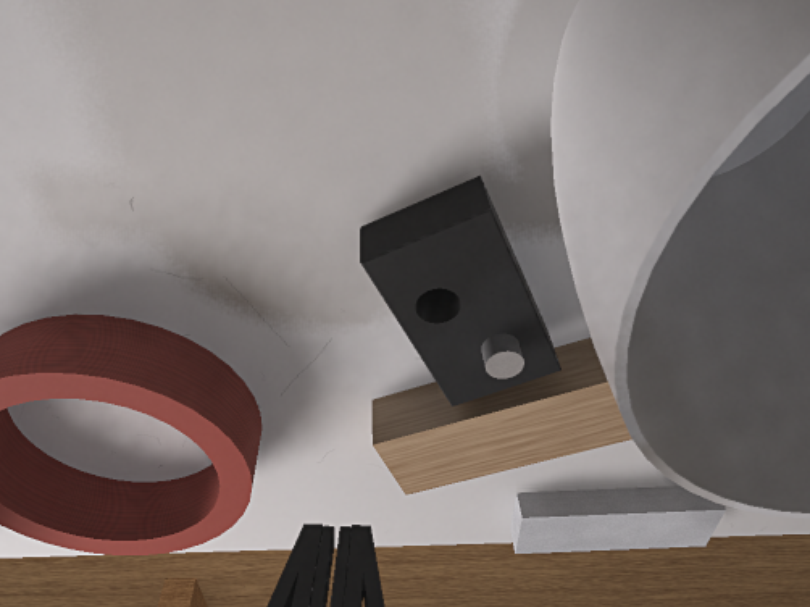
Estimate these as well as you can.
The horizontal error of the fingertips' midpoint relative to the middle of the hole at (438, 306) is 3 centimeters.
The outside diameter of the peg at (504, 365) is 1 centimeter.
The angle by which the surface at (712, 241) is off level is 76 deg.
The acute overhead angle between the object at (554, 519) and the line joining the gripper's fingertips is 2 deg.
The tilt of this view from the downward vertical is 40 deg.
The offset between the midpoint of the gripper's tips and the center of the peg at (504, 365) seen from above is 4 centimeters.
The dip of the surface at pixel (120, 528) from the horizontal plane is 90 deg.
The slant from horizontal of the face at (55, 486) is 90 deg.
